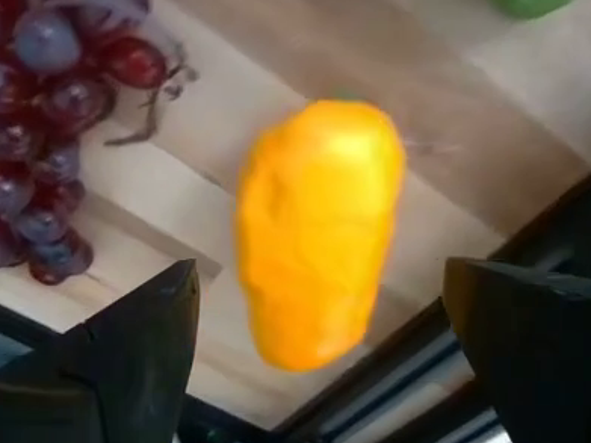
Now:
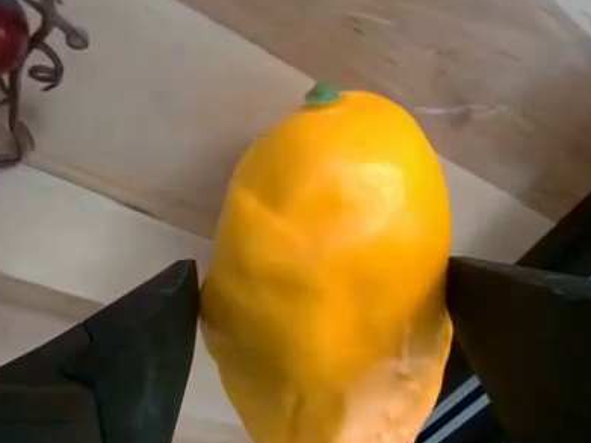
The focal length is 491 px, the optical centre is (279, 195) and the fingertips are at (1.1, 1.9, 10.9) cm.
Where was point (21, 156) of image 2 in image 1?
[149, 136]
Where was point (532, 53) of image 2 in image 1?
[479, 113]
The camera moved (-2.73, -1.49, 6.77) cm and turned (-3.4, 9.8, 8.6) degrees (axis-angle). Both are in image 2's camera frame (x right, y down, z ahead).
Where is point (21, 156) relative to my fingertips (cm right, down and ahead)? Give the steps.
Same point in image 1: (149, 136)
Lens distortion: small
With the camera's turn undone = (149, 136) rotated by (3.4, -9.8, -8.6) degrees = (42, 130)
Shift in y = 130 - 156 = -26 px
Pixels from centre = 130 - 195 = -65 px
Depth = (focal length * move down - pixels from centre * move ahead) / shift = (491 * (-1.49) - (-65) * 6.77) / (-26) = (-731.59 - (-440.05)) / (-26) = -291.54 / (-26) = 11.2 cm
Right of the camera = (x - centre x) * depth / focal length = (21 - 279) * 11.2 / 491 = -5.9 cm
Down from the camera = (y - centre y) * depth / focal length = (156 - 195) * 11.2 / 491 = -0.9 cm
From the fingertips = (right, down, depth) - fingertips = (-5.9, -0.9, 11.2) - (1.1, 1.9, 10.9) = (-7.0, -2.8, 0.3) cm
Between the fingers? no
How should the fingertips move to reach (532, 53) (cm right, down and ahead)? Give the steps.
Same point in image 1: (479, 113)
Lens distortion: small
With the camera's turn undone = (479, 113) rotated by (3.4, -9.8, -8.6) degrees = (373, 66)
Shift in x = 373 - 532 = -159 px
Pixels from centre = 373 - 279 = 94 px
Depth = (focal length * move right - pixels from centre * move ahead) / shift = (491 * (-2.73) - 94 * 6.77) / (-159) = (-1340.43 - 636.38) / (-159) = -1976.81 / (-159) = 12.4 cm
Right of the camera = (x - centre x) * depth / focal length = (532 - 279) * 12.4 / 491 = 6.4 cm
Down from the camera = (y - centre y) * depth / focal length = (53 - 195) * 12.4 / 491 = -3.6 cm
From the fingertips = (right, down, depth) - fingertips = (6.4, -3.6, 12.4) - (1.1, 1.9, 10.9) = (5.3, -5.5, 1.5) cm
Between the fingers? no
